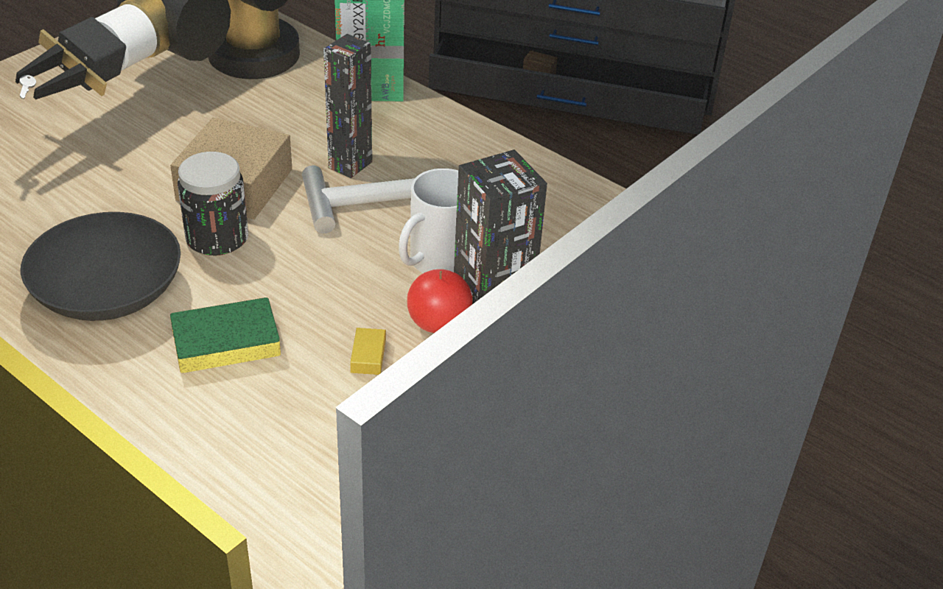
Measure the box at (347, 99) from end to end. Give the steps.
Real size ≈ 19.0 cm
Edges: (347, 34), (348, 177)
Apparent size = sqrt((348 - 347)^2 + (177 - 34)^2) = 143 px
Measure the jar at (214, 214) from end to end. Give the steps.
Real size ≈ 12.4 cm
Edges: (205, 152), (220, 254)
Apparent size = sqrt((220 - 205)^2 + (254 - 152)^2) = 103 px
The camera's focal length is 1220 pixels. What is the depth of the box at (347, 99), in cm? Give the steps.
Depth = focal length * real size / apparent size = 1220 * 19.0 / 143 = 162.1 cm
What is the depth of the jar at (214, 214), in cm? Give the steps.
Depth = focal length * real size / apparent size = 1220 * 12.4 / 103 = 146.9 cm
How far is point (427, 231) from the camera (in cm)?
142.6
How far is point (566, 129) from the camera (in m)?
3.27
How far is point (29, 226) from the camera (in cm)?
150.5
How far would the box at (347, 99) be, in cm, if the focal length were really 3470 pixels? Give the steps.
Depth = focal length * real size / apparent size = 3470 * 19.0 / 143 = 461.0 cm
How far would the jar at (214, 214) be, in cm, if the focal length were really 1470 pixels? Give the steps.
Depth = focal length * real size / apparent size = 1470 * 12.4 / 103 = 177.0 cm
